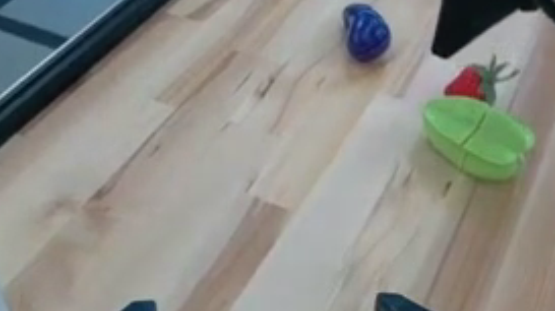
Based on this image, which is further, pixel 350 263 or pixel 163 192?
pixel 163 192

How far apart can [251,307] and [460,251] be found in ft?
0.471

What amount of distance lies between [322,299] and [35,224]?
20.0 cm

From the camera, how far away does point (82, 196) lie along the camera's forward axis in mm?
457

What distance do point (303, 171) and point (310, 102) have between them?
8.2 cm

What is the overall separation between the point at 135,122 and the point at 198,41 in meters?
0.122

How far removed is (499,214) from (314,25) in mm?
258

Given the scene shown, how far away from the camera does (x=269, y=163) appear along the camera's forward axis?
491 millimetres

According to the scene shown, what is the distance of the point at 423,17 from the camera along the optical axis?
0.646 metres

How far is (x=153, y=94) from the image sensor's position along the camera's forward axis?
54.6 centimetres

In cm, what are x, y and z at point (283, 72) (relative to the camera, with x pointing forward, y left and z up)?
(57.6, -0.3, 7.0)

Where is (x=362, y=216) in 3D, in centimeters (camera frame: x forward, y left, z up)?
(45.7, -5.7, -4.2)

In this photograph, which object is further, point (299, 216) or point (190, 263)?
point (299, 216)

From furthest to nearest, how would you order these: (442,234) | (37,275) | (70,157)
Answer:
(70,157) > (442,234) > (37,275)

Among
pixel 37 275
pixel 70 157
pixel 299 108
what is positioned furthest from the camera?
pixel 299 108

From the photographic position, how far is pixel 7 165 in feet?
1.564

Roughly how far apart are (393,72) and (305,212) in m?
0.183

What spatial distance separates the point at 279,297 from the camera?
402 millimetres

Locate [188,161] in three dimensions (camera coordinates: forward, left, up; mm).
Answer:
(489, 68, -5)

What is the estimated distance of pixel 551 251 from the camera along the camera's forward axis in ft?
1.452

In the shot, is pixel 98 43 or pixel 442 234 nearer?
pixel 442 234

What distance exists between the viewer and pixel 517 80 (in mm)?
577

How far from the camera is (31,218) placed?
440 mm
